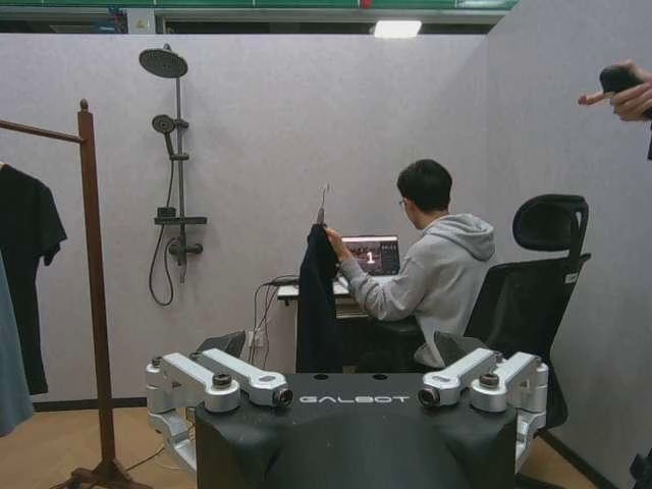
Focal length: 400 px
I want to know how far the garment at (318,307) is from the camera. Answer in m. -> Roughly 1.23m from the viewpoint.
Looking from the camera, how much further away is the spot at (214,223) than the clothes rack at (95,286), in m? -> Looks like 0.86m.
How far from the camera would you say the spot at (237,131) is, in m? -> 2.36m from the camera.
Please report the distance between the lens and the spot at (468,250). Answer in m. -> Its depth is about 1.34m.
which one closer to camera, the spot at (403,351) or the spot at (253,302)? -> The closer one is the spot at (403,351).
the depth at the spot at (619,269), in m? -> 1.43m.
At what distance from the camera does the spot at (143,125) appear, in m? -> I'd estimate 2.33m.
For the log: distance between the garment at (318,307) and the clothes rack at (95,286), in m? -> Close to 0.91m.
